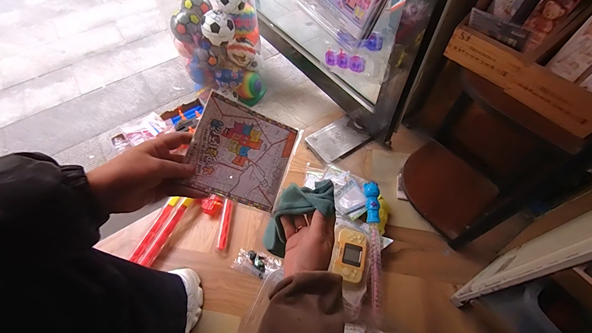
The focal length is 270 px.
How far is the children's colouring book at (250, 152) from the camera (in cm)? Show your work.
Edge pixels: (193, 135), (286, 173)
Actual size: about 15.1 cm
Size in the image = sqrt((286 - 193)^2 + (173 - 135)^2) = 100 px
Depth = focal length * actual size / size in the image = 270 * 15.1 / 100 = 40.8 cm
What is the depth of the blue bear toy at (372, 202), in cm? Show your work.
Edge pixels: (370, 181), (374, 223)
Actual size: about 11.4 cm
Size in the image = sqrt((374 - 370)^2 + (223 - 181)^2) = 42 px
Depth = focal length * actual size / size in the image = 270 * 11.4 / 42 = 73.3 cm
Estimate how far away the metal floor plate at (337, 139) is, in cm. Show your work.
Edge pixels: (315, 154), (362, 129)
Actual size: about 18.5 cm
Size in the image = sqrt((362 - 315)^2 + (154 - 129)^2) = 53 px
Depth = focal length * actual size / size in the image = 270 * 18.5 / 53 = 94.2 cm
